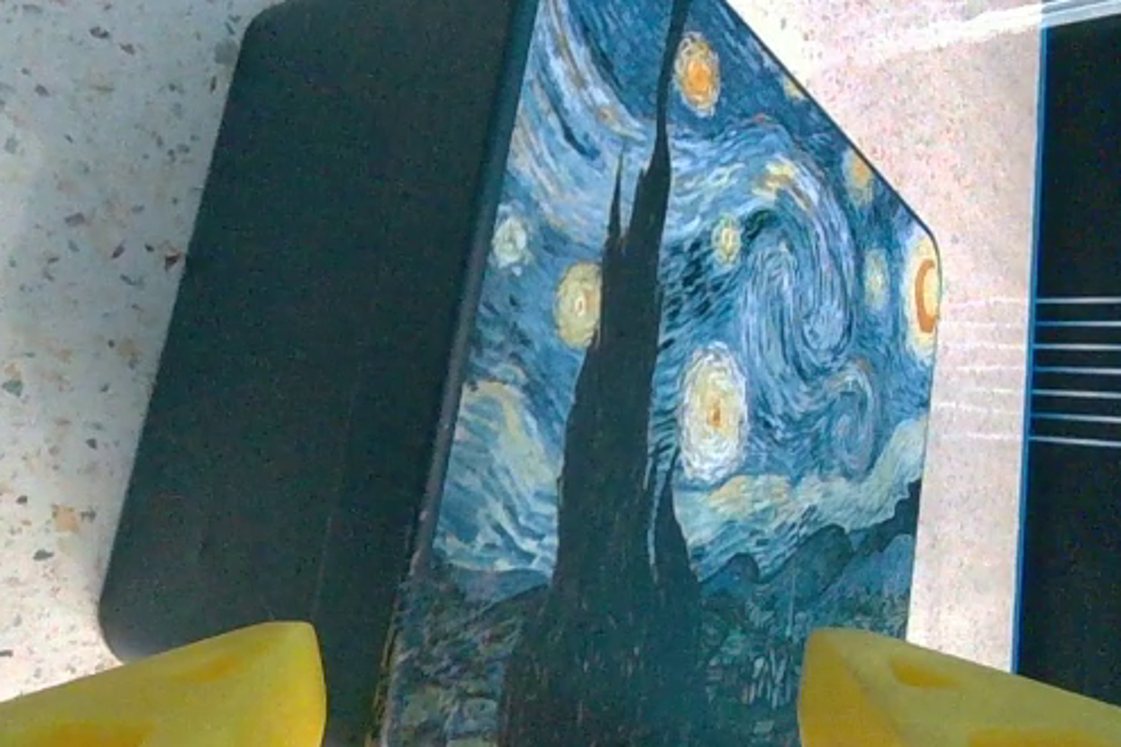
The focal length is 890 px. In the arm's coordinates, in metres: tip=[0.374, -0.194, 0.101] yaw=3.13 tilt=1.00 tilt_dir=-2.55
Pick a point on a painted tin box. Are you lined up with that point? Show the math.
Painted tin box: at (707, 349)
Going straight down, the gripper lands at: (455, 641)
Offset right in the image ≈ 0.054 m
Offset up in the image ≈ 0.035 m
Image right, in the arm's axes = (cos(yaw), sin(yaw)) = (cos(3.13), sin(3.13)) = (-1.000, 0.012)
Image up, in the arm's axes = (-sin(yaw), cos(yaw)) = (-0.012, -1.000)
Move = offset right × image right + offset up × image up = 0.054 × (-1.000, 0.012) + 0.035 × (-0.012, -1.000) = (-0.054, -0.034) m
Goal = tip + move = (0.374, -0.194) + (-0.054, -0.034) = (0.320, -0.228) m
Distance to move = √((-0.054)² + (-0.034)²) = 0.064 m
Lined up (within 0.02 m)? 0.064 ≥ 0.02, so no
